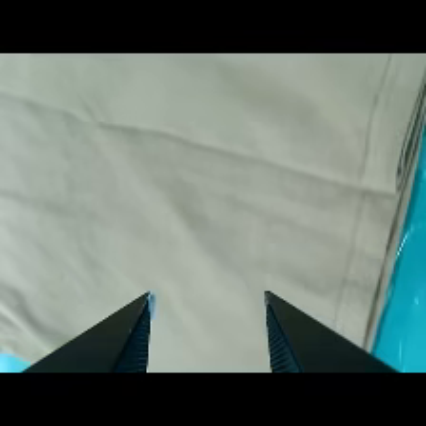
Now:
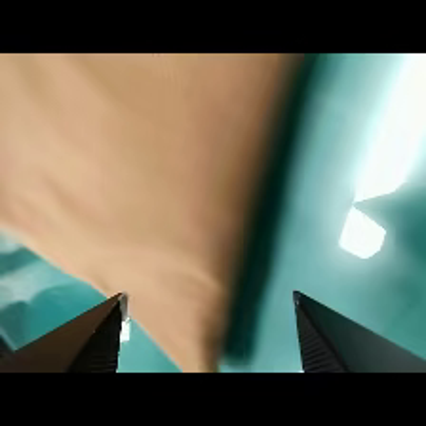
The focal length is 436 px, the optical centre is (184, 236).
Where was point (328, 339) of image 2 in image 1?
on the gripper
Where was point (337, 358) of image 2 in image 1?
on the gripper
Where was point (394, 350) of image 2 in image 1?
on the gripper
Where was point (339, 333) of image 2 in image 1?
on the gripper
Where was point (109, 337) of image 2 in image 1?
on the gripper
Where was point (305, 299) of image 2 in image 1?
on the gripper
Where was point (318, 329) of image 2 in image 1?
on the gripper
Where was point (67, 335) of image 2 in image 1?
on the gripper
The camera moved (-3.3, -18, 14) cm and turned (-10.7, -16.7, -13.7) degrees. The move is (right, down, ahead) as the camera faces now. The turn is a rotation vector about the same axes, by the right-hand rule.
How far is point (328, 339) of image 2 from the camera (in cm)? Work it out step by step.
In image 1: it moves with the camera, so can't triangulate
Depth ≈ 12.9 cm
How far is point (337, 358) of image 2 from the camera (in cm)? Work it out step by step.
In image 1: it moves with the camera, so can't triangulate
Depth ≈ 12.3 cm
